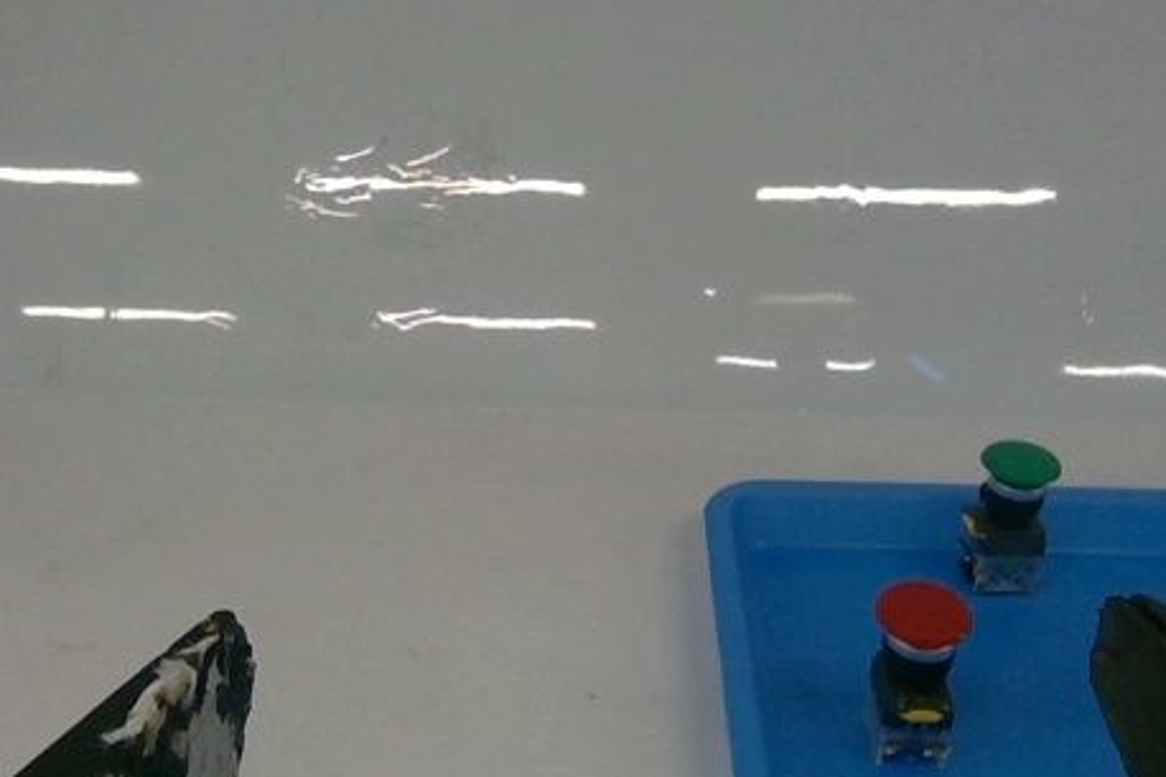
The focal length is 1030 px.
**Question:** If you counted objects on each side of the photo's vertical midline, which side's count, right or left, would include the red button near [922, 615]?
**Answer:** right

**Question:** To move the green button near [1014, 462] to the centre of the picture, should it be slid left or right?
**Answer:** left

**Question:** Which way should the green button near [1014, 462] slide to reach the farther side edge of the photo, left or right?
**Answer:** left

